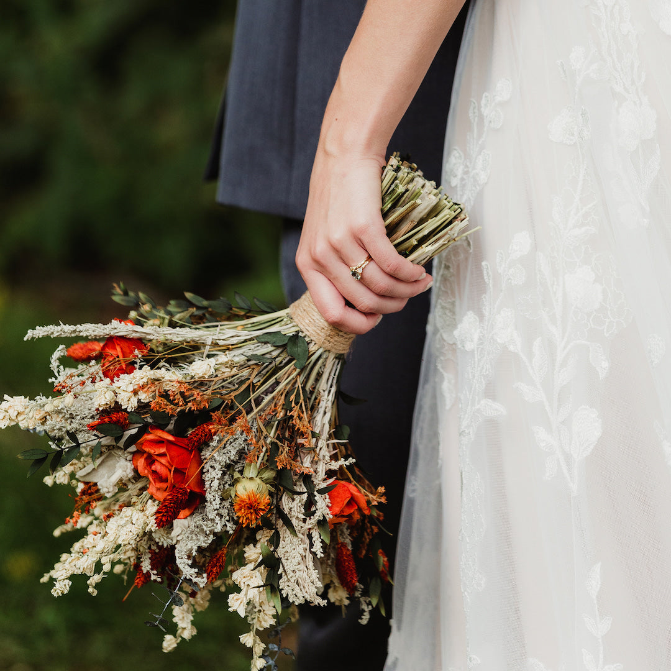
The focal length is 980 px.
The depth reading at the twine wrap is 0.726 metres.
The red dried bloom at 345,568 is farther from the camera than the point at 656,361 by 0.102 metres.
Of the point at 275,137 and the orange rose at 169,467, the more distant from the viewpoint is the point at 275,137.
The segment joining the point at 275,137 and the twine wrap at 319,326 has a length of 0.295 metres.
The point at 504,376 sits 0.668 metres from the camera.
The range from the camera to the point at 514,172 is 0.675 metres.
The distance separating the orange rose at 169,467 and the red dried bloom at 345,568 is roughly 0.154 metres.
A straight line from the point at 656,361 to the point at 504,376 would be 0.102 metres long.
